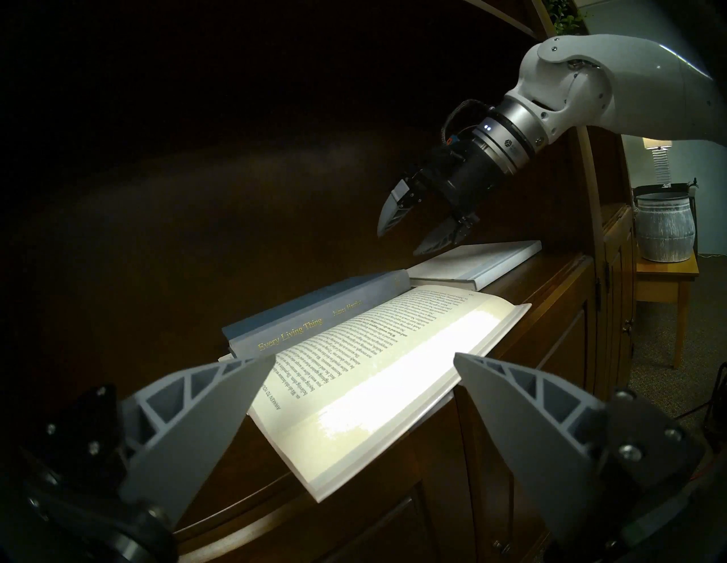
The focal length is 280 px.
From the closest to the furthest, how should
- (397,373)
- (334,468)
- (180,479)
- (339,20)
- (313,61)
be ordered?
(180,479) → (334,468) → (397,373) → (339,20) → (313,61)

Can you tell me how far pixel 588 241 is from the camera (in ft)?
1.45

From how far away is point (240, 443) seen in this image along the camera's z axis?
212 mm

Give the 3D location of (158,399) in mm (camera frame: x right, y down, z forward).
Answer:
(-56, 32, 68)

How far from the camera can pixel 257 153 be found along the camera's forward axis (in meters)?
0.42

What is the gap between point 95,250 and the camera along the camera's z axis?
30.8 centimetres

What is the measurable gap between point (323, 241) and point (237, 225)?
0.15 metres

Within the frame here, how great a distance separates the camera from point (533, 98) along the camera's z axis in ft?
0.91

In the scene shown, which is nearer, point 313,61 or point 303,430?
point 303,430

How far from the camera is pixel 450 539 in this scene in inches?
9.93

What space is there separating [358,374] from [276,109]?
44.9cm

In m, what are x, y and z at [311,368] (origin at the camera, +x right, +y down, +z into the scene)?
(-0.038, 0.064, 0.203)

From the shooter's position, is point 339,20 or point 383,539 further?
point 339,20

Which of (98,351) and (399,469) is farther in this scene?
(98,351)

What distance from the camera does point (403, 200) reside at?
1.088 ft

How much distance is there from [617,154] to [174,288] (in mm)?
1218

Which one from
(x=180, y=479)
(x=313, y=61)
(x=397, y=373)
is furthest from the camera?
(x=313, y=61)

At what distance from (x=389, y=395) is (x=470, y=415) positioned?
0.12 meters

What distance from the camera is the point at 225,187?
39.7cm

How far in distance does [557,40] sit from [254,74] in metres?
0.39

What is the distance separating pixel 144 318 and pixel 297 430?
32.7 cm

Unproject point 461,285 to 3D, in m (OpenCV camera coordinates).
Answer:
(0.157, 0.004, 0.431)

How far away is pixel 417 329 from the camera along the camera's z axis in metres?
0.23
